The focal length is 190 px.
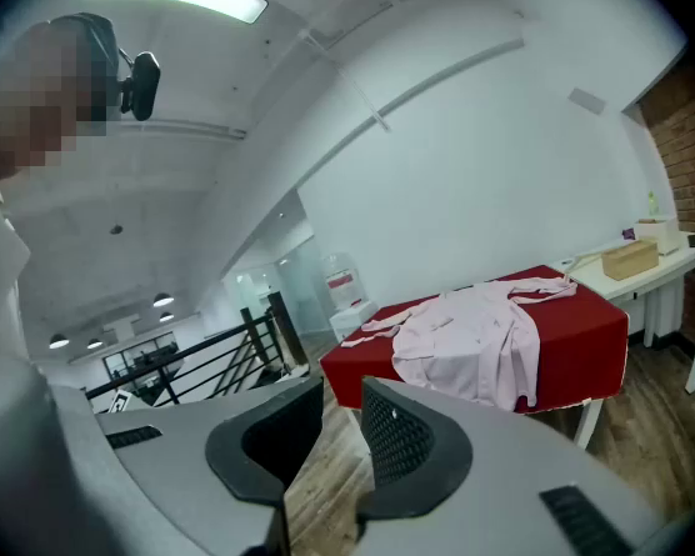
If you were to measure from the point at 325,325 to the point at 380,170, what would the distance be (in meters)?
3.760

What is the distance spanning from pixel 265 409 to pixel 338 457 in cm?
145.8

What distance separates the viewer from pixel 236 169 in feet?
7.372

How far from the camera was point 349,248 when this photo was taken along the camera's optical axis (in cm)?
159.2

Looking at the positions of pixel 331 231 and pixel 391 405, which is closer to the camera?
pixel 391 405

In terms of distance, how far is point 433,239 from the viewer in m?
1.202

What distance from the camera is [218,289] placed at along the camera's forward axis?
4183mm

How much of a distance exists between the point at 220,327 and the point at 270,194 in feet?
13.768

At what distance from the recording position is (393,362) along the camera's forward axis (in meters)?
0.638

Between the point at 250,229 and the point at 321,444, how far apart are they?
2.531 m

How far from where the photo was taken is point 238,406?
0.209 ft

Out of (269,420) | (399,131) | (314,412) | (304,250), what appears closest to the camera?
(269,420)

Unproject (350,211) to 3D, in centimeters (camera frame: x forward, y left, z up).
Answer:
(150.3, -2.8, 54.3)

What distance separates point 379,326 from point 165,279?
567.7cm

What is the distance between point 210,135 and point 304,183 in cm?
154.0

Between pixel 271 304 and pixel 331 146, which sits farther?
pixel 271 304

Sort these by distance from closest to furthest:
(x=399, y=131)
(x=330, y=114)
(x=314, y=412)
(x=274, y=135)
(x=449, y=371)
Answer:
(x=314, y=412), (x=449, y=371), (x=399, y=131), (x=330, y=114), (x=274, y=135)

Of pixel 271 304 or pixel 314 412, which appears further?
pixel 271 304

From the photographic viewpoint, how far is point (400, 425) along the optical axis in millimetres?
67

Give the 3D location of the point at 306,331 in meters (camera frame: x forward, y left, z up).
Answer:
(4.844, 1.082, -1.442)

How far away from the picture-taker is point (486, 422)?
0.168 ft

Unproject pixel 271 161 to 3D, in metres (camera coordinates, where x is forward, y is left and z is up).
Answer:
(1.822, 0.822, 1.300)

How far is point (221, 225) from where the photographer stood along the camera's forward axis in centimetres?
284.3
